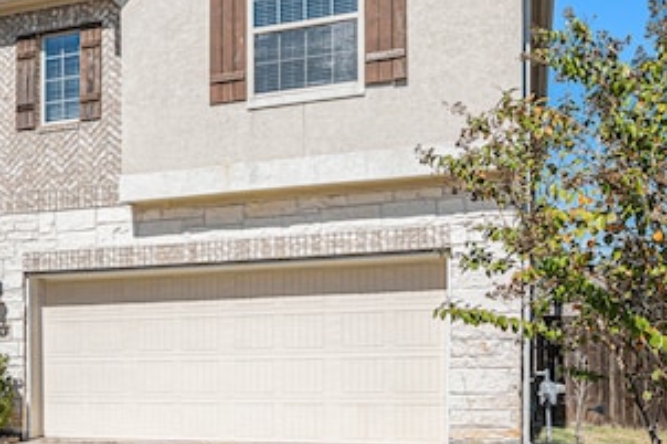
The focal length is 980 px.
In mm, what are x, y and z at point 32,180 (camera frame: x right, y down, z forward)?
(-4119, -565, 13016)

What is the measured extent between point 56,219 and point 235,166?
9.25 ft

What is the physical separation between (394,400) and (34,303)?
199 inches

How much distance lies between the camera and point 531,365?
37.7ft

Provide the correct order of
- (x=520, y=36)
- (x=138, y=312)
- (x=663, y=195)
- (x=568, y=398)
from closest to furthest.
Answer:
1. (x=663, y=195)
2. (x=520, y=36)
3. (x=138, y=312)
4. (x=568, y=398)

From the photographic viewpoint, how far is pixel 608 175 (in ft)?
21.5

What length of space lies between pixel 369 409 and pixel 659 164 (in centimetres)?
613

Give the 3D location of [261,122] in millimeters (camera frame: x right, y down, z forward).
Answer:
(-864, -1195, 11725)

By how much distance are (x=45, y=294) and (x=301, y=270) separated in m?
3.76

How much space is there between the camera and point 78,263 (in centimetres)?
1268

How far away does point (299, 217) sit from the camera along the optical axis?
38.6ft

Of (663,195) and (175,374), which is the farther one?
(175,374)

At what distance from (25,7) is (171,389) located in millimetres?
5682

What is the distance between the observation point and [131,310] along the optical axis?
42.1 ft

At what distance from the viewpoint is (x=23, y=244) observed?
12996mm

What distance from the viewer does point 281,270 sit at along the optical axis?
12149 millimetres

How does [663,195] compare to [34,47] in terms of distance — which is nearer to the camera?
[663,195]

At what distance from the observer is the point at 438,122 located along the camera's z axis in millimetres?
11060

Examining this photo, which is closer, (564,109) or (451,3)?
(564,109)

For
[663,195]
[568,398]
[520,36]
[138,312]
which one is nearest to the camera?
[663,195]

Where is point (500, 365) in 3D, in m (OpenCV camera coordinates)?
(1.78, 1.55, 11.10)

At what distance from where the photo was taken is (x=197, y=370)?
12.5m

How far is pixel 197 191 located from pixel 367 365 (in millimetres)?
2897
